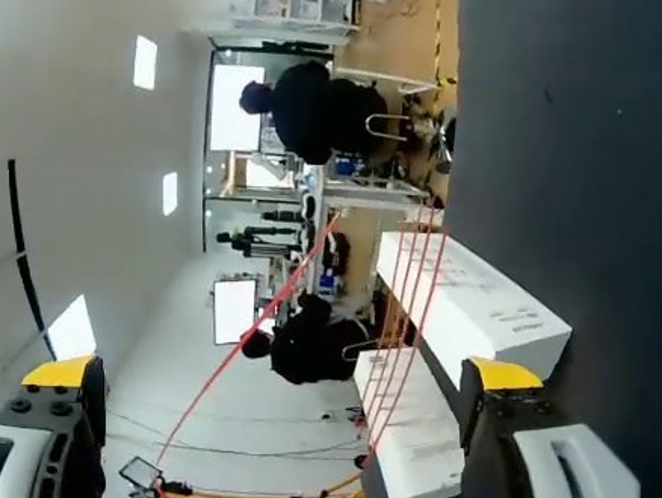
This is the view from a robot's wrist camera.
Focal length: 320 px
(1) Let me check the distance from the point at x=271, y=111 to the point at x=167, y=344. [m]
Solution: 3.15
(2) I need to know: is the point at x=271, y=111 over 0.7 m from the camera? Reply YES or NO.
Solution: YES
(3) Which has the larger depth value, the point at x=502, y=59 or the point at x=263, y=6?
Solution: point at x=263, y=6
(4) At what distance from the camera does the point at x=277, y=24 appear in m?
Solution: 3.63
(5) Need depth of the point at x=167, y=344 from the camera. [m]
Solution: 3.43
